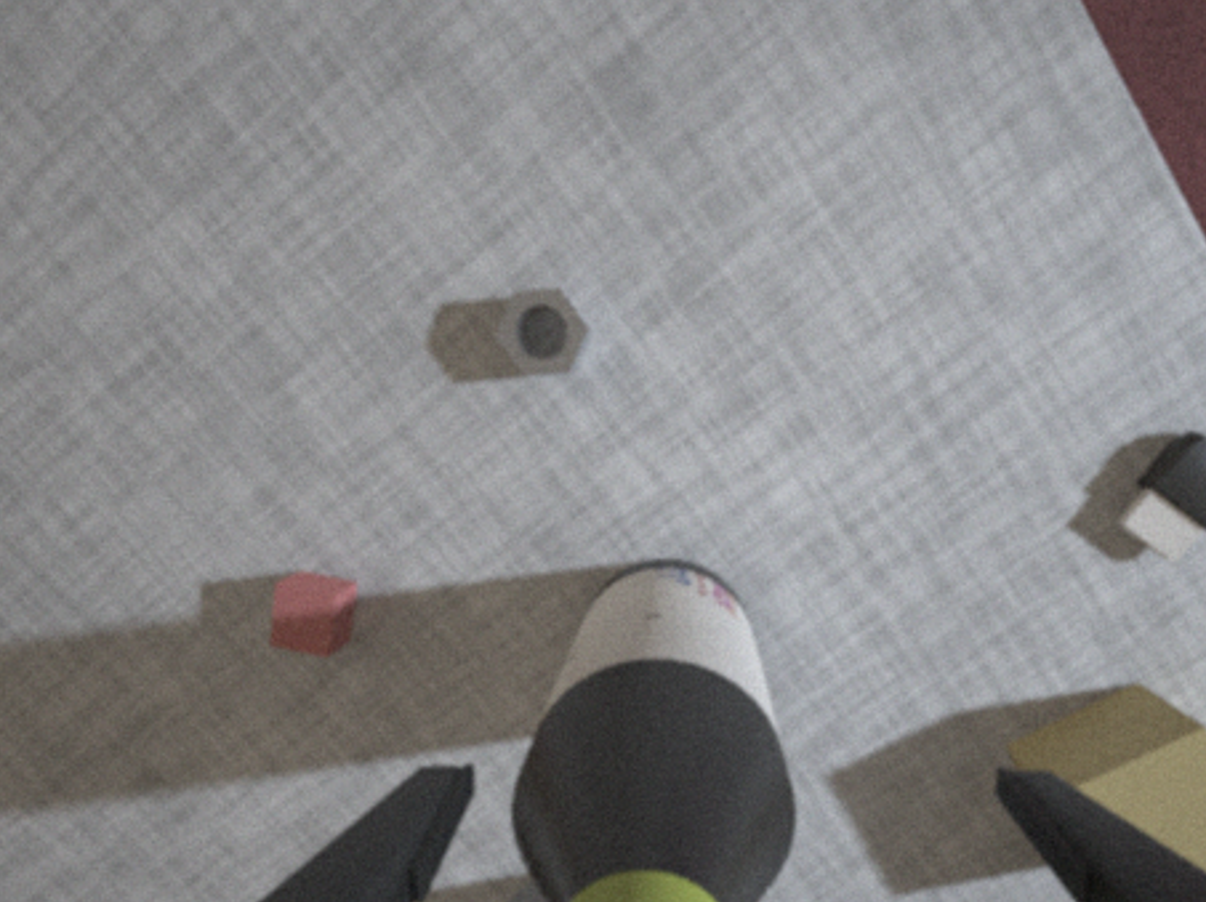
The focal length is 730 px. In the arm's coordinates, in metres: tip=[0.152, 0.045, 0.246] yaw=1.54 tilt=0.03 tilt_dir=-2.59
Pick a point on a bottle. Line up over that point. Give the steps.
Bottle: pixel (653, 826)
Where the gripper would land: (706, 545)
Error right in the picture ≈ -0.012 m
Error up in the picture ≈ -0.019 m
Picture right, in the arm's axes = (cos(yaw), sin(yaw)) = (cos(1.54), sin(1.54)) = (0.031, 1.000)
Picture up, in the arm's axes = (-sin(yaw), cos(yaw)) = (-1.000, 0.031)
Move = error right × picture right + error up × picture up = -0.012 × (0.031, 1.000) + (-0.019) × (-1.000, 0.031) = (0.019, -0.013) m
Goal = tip + move = (0.152, 0.045) + (0.019, -0.013) = (0.171, 0.032) m
Length of the move = √(0.019² + (-0.013)²) = 0.023 m
Lined up already (within 0.02 m)? 0.023 ≥ 0.02, so no
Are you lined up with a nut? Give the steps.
Nut: pixel (520, 320)
Where the gripper would land: (706, 545)
Error right in the picture ≈ -0.061 m
Error up in the picture ≈ 0.075 m
Picture right, in the arm's axes = (cos(yaw), sin(yaw)) = (cos(1.54), sin(1.54)) = (0.031, 1.000)
Picture up, in the arm's axes = (-sin(yaw), cos(yaw)) = (-1.000, 0.031)
Move = error right × picture right + error up × picture up = -0.061 × (0.031, 1.000) + 0.075 × (-1.000, 0.031) = (-0.077, -0.059) m
Goal = tip + move = (0.152, 0.045) + (-0.077, -0.059) = (0.075, -0.014) m
Length of the move = √((-0.077)² + (-0.059)²) = 0.097 m
Lined up (within 0.02 m)? 0.097 ≥ 0.02, so no
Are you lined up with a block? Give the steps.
Block: pixel (312, 613)
Where the gripper would land: (706, 545)
Error right in the picture ≈ -0.133 m
Error up in the picture ≈ -0.022 m
Picture right, in the arm's axes = (cos(yaw), sin(yaw)) = (cos(1.54), sin(1.54)) = (0.031, 1.000)
Picture up, in the arm's axes = (-sin(yaw), cos(yaw)) = (-1.000, 0.031)
Move = error right × picture right + error up × picture up = -0.133 × (0.031, 1.000) + (-0.022) × (-1.000, 0.031) = (0.018, -0.134) m
Goal = tip + move = (0.152, 0.045) + (0.018, -0.134) = (0.170, -0.089) m
Length of the move = √(0.018² + (-0.134)²) = 0.135 m
Lined up (within 0.02 m)? 0.135 ≥ 0.02, so no
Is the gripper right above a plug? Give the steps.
Plug: pixel (1186, 496)
Where the gripper would land: (706, 545)
Error right in the picture ≈ 0.161 m
Error up in the picture ≈ 0.023 m
Picture right, in the arm's axes = (cos(yaw), sin(yaw)) = (cos(1.54), sin(1.54)) = (0.031, 1.000)
Picture up, in the arm's axes = (-sin(yaw), cos(yaw)) = (-1.000, 0.031)
Move = error right × picture right + error up × picture up = 0.161 × (0.031, 1.000) + 0.023 × (-1.000, 0.031) = (-0.018, 0.162) m
Goal = tip + move = (0.152, 0.045) + (-0.018, 0.162) = (0.134, 0.207) m
Length of the move = √((-0.018)² + 0.162²) = 0.163 m
Lined up (within 0.02 m)? 0.163 ≥ 0.02, so no
